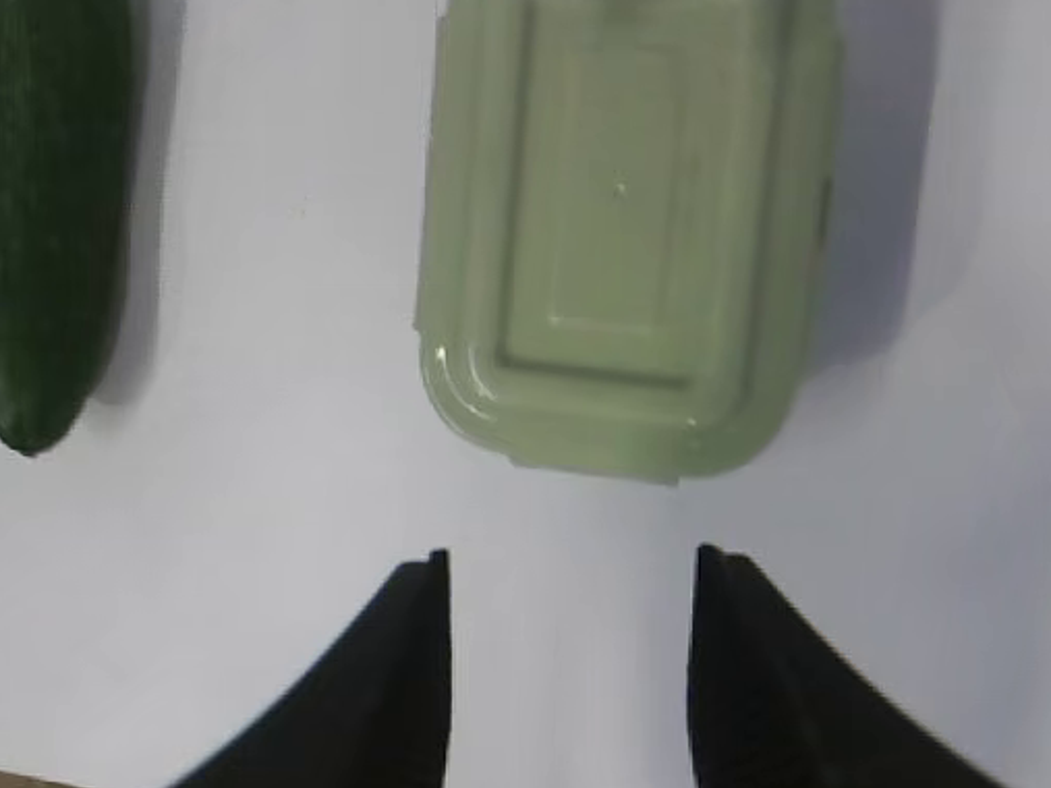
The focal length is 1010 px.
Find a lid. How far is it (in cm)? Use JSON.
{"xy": [637, 104], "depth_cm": 25.3}
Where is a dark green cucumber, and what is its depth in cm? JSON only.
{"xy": [57, 38], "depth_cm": 31.1}
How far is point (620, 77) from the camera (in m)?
0.254
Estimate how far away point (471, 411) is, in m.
0.270
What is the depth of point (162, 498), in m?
0.357
